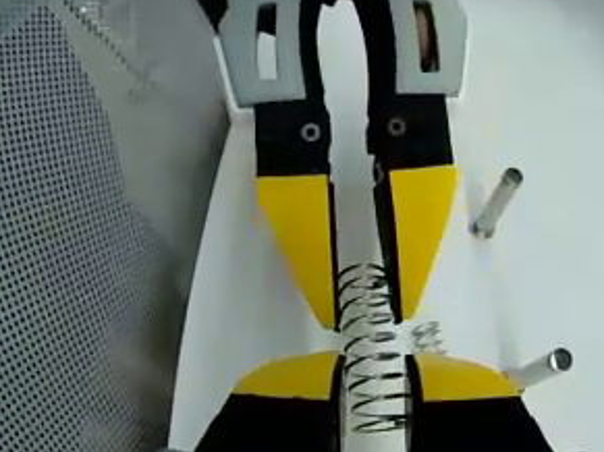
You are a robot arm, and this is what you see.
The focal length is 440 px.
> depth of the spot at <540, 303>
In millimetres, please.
235 mm
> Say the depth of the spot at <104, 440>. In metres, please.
0.198 m
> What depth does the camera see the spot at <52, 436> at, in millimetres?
170 mm
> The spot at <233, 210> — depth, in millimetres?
276 mm
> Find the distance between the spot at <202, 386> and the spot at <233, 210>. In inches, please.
4.4 in
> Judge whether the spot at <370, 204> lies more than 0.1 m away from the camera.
yes
